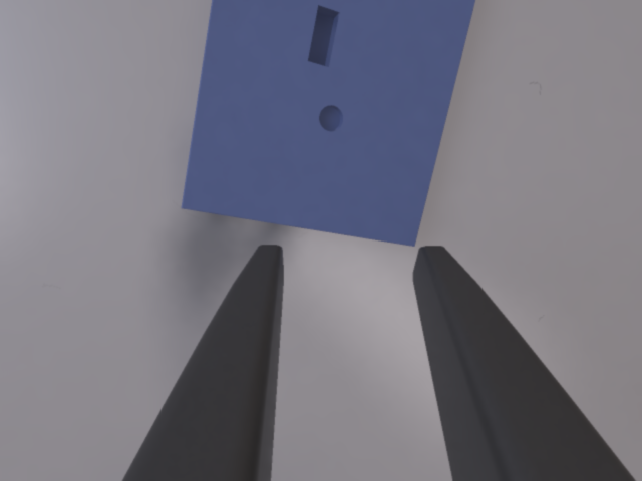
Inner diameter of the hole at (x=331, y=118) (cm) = 1.1 centimetres
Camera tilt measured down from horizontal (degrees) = 70 deg
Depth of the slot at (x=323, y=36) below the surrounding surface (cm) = 0.8 centimetres
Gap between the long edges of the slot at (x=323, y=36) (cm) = 0.9 centimetres
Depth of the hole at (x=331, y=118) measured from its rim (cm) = 0.4 centimetres
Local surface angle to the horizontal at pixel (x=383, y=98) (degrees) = 0 deg
